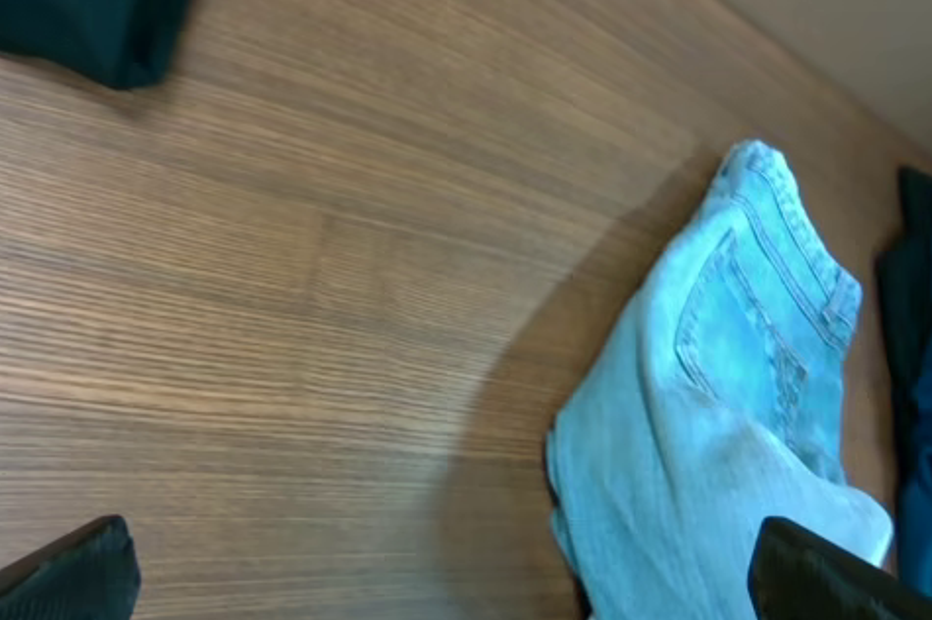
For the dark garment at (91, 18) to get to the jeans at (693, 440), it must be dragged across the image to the right.
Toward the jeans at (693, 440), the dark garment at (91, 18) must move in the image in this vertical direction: down.
